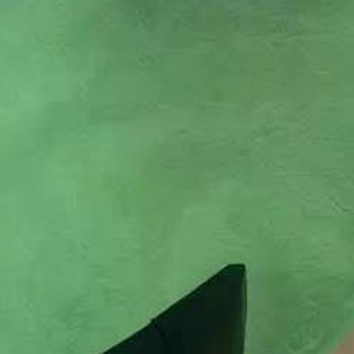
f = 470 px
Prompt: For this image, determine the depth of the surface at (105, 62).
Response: 16.7 cm.

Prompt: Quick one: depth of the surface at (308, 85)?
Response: 13.8 cm.

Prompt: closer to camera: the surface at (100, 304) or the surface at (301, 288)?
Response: The surface at (301, 288).

